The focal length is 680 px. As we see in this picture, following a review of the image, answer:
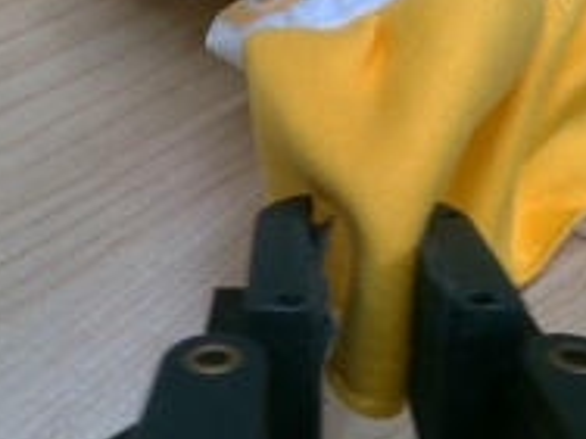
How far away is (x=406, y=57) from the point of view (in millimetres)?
100

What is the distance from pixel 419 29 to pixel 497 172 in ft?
0.102

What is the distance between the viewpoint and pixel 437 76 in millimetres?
96

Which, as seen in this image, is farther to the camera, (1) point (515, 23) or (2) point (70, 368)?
(2) point (70, 368)

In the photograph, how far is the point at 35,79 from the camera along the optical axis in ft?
0.543

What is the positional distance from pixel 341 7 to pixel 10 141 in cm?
8.6

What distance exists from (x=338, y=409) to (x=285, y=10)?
81 millimetres

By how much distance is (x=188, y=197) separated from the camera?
0.516ft

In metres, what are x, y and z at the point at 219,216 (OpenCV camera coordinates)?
(-0.017, -0.001, 0.156)

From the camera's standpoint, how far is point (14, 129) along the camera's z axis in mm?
158

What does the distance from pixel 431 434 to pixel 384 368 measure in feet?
0.044

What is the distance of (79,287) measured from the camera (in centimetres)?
14.4

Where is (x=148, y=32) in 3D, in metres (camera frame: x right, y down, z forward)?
(-0.038, -0.050, 0.178)

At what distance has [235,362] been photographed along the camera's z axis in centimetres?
7.0

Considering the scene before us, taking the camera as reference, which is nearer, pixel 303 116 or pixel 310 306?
pixel 310 306

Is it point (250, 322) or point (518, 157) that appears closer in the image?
point (250, 322)

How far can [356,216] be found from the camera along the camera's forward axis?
92 millimetres
